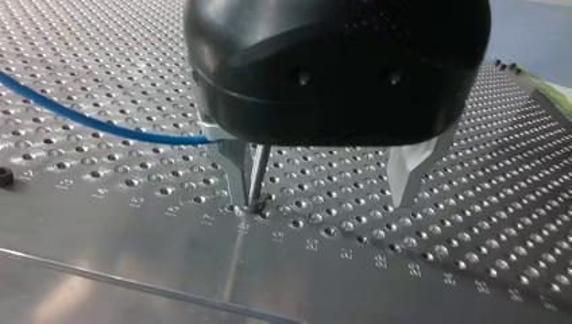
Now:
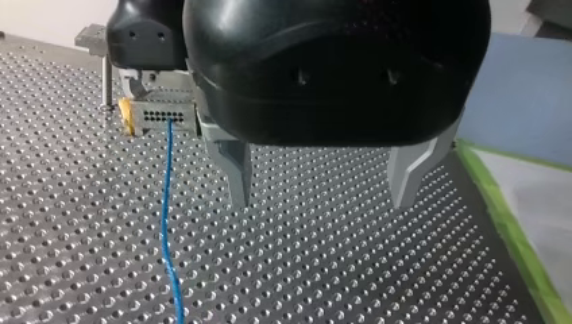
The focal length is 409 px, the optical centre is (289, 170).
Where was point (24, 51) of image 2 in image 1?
out of view
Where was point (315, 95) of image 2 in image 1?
on the gripper
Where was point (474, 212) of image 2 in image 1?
[542, 104]
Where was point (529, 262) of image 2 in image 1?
out of view
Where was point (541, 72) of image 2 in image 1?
out of view
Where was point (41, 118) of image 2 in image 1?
out of view
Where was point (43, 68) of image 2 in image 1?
out of view
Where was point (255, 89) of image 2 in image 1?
on the gripper
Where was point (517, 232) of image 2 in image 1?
out of view
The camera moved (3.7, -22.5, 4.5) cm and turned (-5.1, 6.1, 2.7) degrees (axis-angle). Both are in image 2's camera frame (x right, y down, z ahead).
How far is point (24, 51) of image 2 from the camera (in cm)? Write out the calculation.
Same point in image 1: out of view, so can't triangulate
Estimated depth ~ 62.2 cm
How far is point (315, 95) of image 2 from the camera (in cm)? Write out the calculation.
Same point in image 1: it moves with the camera, so can't triangulate
Estimated depth ~ 8.3 cm
